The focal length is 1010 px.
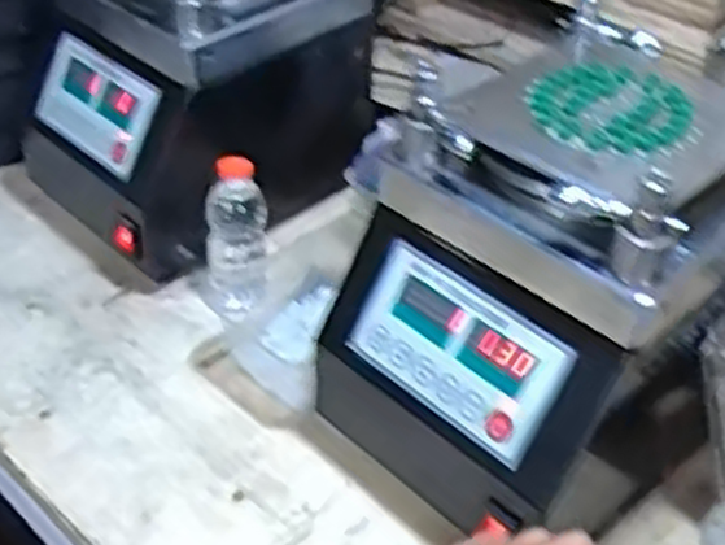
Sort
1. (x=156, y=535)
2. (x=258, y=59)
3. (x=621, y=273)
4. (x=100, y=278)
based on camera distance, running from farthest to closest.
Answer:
1. (x=100, y=278)
2. (x=258, y=59)
3. (x=156, y=535)
4. (x=621, y=273)

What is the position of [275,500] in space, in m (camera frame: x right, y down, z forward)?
(-0.065, 0.171, 0.757)

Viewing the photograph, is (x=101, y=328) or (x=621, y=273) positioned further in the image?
(x=101, y=328)

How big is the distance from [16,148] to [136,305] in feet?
1.001

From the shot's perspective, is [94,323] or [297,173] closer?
[94,323]

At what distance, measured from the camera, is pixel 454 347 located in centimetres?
68.0

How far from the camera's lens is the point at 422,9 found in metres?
1.515

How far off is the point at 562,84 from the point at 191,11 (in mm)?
322

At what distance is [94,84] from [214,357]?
0.281 metres

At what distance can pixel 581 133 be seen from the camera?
0.651 meters

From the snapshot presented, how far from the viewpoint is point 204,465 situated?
79.0 centimetres

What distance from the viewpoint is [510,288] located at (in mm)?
653

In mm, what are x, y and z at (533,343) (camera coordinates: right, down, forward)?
(108, 45, 644)

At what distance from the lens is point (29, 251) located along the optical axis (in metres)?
0.998

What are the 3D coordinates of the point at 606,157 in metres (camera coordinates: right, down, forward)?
(0.150, -0.070, 0.628)

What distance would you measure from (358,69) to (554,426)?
51.4 centimetres

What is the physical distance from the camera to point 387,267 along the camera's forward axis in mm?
716

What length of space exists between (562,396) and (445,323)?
0.098m

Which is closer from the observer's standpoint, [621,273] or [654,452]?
[621,273]

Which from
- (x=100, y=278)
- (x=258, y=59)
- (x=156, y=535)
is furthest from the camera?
(x=100, y=278)

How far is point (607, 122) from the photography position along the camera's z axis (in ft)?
2.181

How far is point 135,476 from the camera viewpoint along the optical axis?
79.1 cm

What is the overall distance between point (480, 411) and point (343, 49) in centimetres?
45.5
